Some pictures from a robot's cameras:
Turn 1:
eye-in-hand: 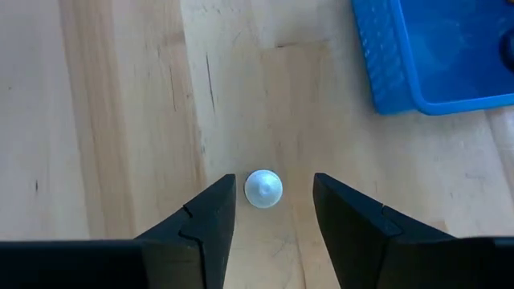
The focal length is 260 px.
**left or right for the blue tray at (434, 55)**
Should be right.

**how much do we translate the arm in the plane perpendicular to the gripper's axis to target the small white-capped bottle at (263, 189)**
Approximately 7 millimetres to the left and 4 millimetres down.

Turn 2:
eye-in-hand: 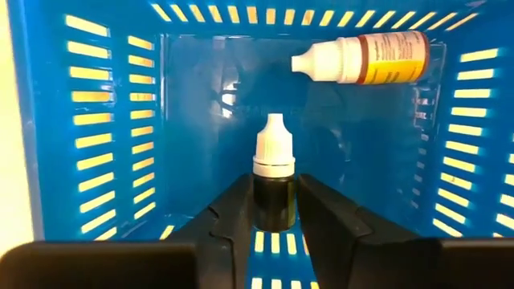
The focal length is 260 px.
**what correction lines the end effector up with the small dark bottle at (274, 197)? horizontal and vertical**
Just 3 millimetres to the left and 1 millimetre down.

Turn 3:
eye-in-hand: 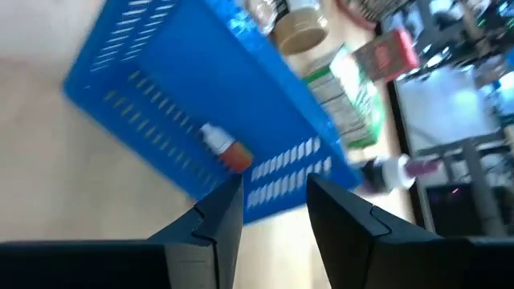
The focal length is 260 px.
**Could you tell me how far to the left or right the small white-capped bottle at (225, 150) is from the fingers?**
I'd say 35 millimetres to the left.

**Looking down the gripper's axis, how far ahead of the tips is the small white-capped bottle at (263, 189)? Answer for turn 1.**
7 millimetres.

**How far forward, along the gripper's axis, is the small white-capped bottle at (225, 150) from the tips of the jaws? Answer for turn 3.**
Around 96 millimetres to go.

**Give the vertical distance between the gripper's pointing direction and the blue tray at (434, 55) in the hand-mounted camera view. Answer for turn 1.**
Move 51 millimetres up.

